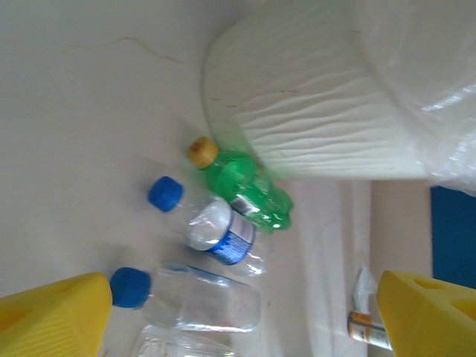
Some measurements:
[request] Moving the yellow cap seen at (204, 150) toward the bottle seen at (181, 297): up or down, as seen in the picture?
[reply] down
[request] Does the yellow cap seen at (204, 150) span more than 0.7 inches in width? Reply YES or NO.
[reply] YES
